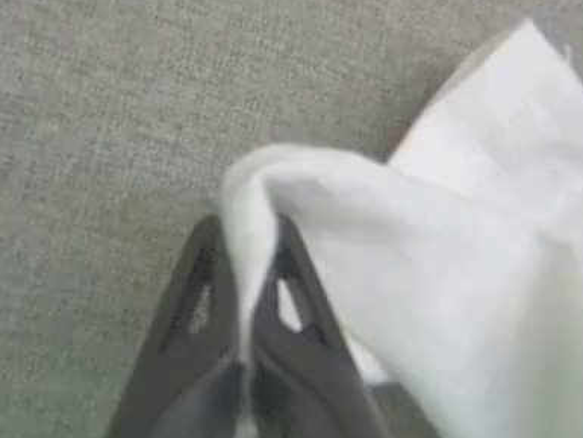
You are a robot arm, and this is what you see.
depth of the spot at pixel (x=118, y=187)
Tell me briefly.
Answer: About 134 mm from the camera.
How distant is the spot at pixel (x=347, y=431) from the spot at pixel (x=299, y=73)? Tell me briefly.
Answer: approx 99 mm
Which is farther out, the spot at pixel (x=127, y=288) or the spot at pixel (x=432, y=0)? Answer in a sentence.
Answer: The spot at pixel (x=432, y=0) is more distant.
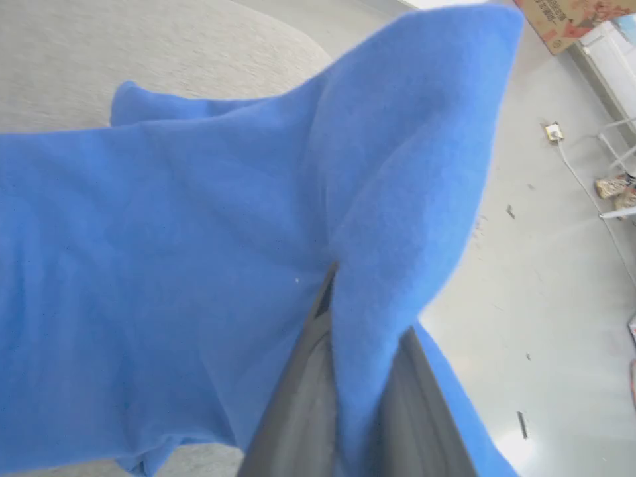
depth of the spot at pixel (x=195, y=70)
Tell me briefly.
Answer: About 249 mm from the camera.
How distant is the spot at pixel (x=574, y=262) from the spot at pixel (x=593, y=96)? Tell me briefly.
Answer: approx 1437 mm
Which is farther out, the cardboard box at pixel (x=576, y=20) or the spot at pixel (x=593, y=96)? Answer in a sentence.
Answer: The spot at pixel (x=593, y=96) is more distant.
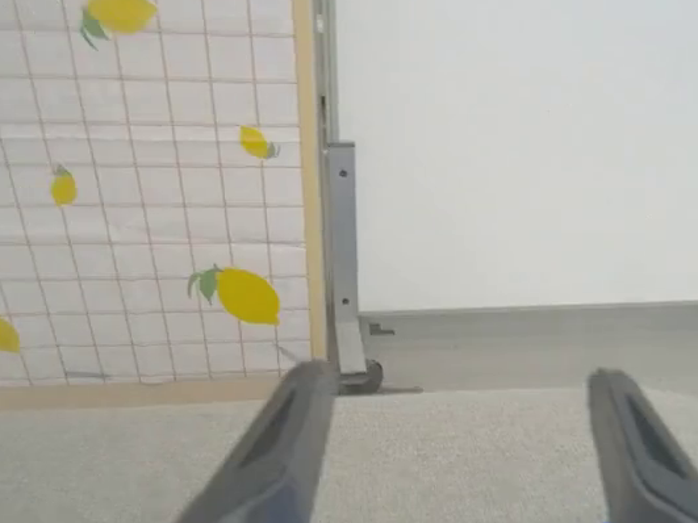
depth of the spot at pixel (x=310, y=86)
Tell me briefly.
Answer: About 733 mm from the camera.
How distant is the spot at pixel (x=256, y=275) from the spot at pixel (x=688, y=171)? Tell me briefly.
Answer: approx 662 mm
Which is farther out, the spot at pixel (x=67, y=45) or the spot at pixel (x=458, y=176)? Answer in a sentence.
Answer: The spot at pixel (x=458, y=176) is more distant.
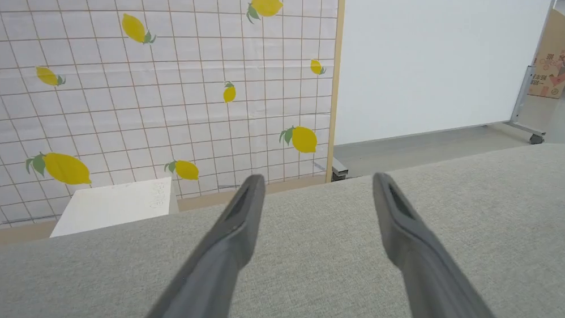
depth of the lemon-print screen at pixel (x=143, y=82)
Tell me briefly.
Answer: About 597 mm from the camera.
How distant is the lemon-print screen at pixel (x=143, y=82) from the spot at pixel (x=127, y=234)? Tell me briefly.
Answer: approx 443 mm
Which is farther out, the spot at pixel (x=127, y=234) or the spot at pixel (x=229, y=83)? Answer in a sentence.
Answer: The spot at pixel (x=229, y=83) is more distant.
